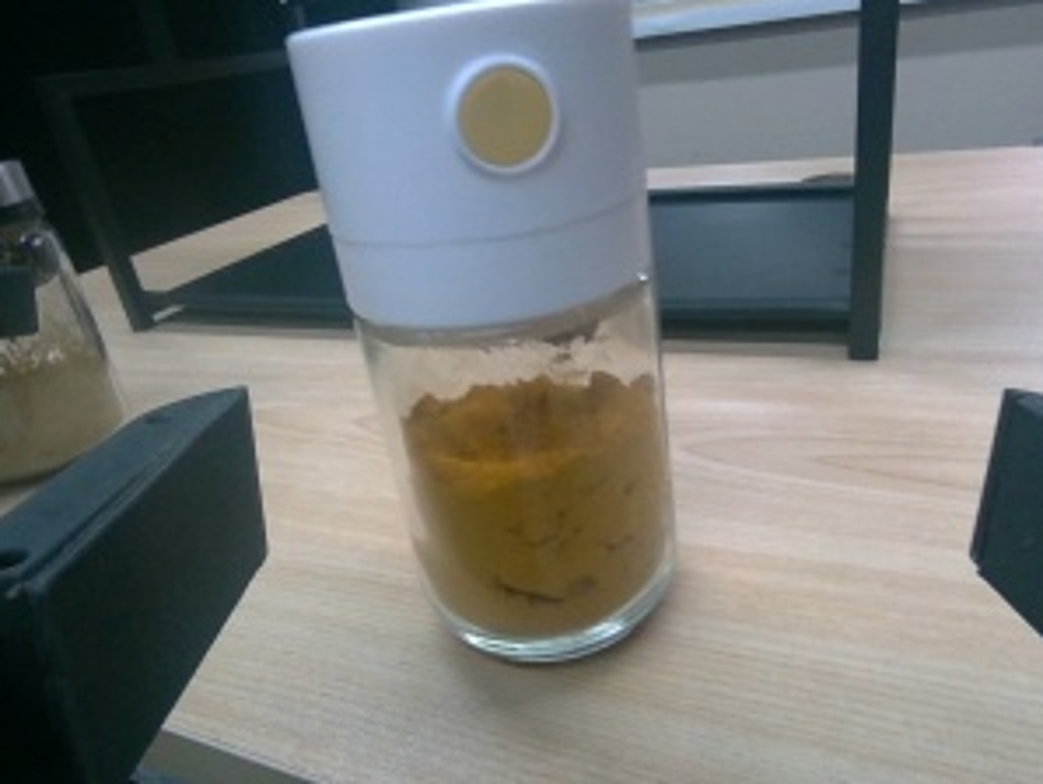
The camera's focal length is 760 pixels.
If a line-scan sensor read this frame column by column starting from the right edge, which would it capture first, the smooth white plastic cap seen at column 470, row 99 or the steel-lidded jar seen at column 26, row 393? the smooth white plastic cap
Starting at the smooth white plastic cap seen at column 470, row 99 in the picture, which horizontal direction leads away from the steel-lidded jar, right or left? right
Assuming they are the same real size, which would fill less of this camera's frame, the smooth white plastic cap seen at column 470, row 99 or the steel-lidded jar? the steel-lidded jar
